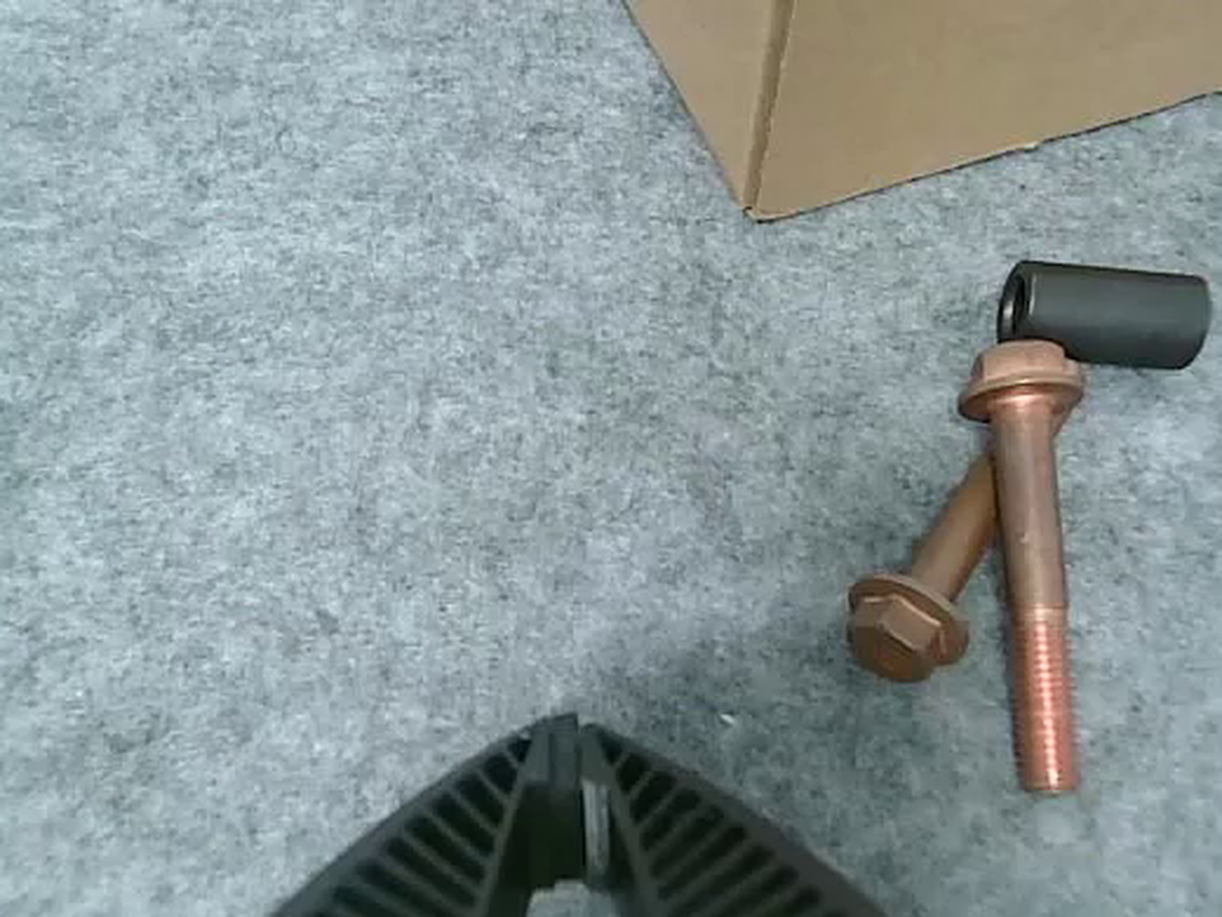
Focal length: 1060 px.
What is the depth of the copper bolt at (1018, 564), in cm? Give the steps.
True size ≈ 7.1 cm
Edges: (1016, 758), (1021, 341)
Size in the image = √((1021 - 1016)² + (758 - 341)²) = 417 px
Depth = focal length · true size / size in the image = 1060 · 7.1 / 417 = 18.0 cm
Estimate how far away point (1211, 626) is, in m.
0.19
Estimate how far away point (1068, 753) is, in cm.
16.9
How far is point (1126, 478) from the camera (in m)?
0.20
